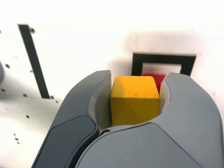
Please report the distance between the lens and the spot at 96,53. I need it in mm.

It's about 229 mm away.

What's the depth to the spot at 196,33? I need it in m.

Close to 0.19 m.

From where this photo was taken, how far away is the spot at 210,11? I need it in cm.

Close to 18 cm.

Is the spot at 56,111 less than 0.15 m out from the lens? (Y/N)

N.

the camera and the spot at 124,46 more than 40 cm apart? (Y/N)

N.

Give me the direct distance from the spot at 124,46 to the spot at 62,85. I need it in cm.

Close to 15 cm.

